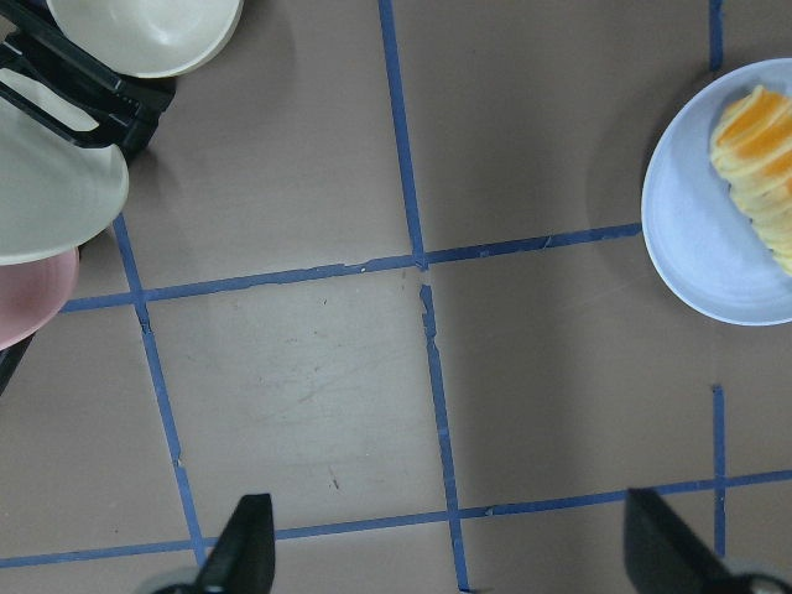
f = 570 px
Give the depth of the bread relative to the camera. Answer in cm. 40.4
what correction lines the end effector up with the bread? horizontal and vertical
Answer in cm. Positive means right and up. (23.7, 14.6)
